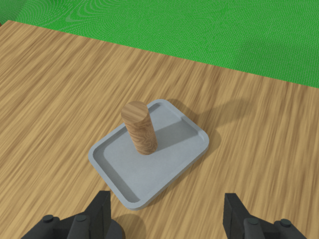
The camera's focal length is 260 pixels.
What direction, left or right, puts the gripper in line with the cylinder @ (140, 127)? The cylinder @ (140, 127)? left.
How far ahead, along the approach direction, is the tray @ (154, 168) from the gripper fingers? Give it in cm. 20.9 centimeters forward.
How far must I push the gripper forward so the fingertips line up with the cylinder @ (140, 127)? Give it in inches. 6.8 inches ahead.
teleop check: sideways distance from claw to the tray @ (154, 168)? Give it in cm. Estimate: 2.1 centimeters to the left.
